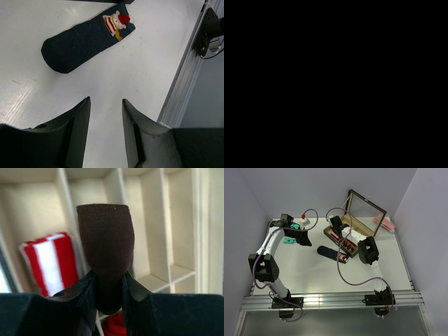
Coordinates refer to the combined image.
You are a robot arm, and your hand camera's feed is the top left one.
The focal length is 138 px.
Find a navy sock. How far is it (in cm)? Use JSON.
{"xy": [84, 38], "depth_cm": 31.6}
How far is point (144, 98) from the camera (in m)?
0.41
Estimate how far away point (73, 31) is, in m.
0.31
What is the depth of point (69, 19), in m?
0.31
